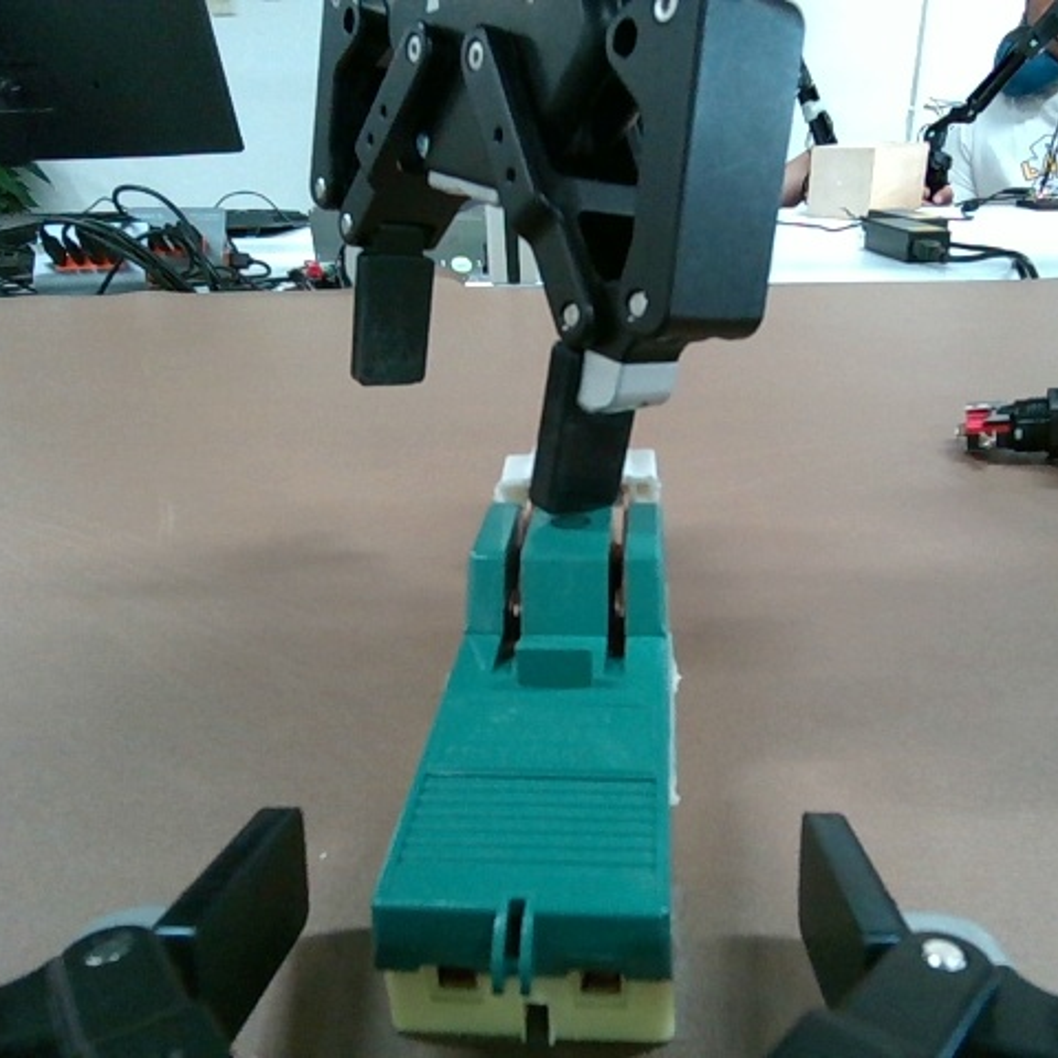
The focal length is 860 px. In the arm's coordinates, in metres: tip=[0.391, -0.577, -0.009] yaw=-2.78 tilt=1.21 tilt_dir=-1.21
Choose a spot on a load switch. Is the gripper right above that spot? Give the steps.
Load switch: at (532, 818)
Where the gripper would land: (552, 861)
Gap right in the picture: about -0.001 m
Gap up in the picture: about -0.020 m (as if seen from straight overhead; perspective puts the point's pixel above the landing spot)
Picture right, in the arm's axes = (cos(yaw), sin(yaw)) = (cos(-2.78), sin(-2.78)) = (-0.935, -0.354)
Picture up, in the arm's axes = (-sin(yaw), cos(yaw)) = (0.354, -0.935)
Move = gap right * picture right + gap up * picture up = -0.001 * (-0.935, -0.354) + (-0.020) * (0.354, -0.935) = (-0.006, 0.019) m
Goal = tip + move = (0.391, -0.577) + (-0.006, 0.019) = (0.385, -0.558) m
Distance to move = sqrt((-0.006)^2 + 0.019^2) = 0.01992 m
Lined up (within 0.02 m)? 0.01992 < 0.02, so yes
